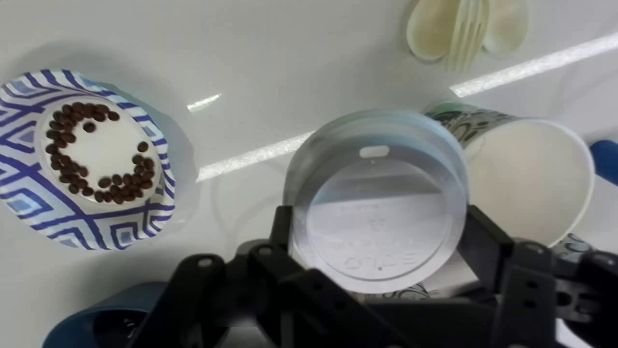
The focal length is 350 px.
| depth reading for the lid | 15.1 cm. |
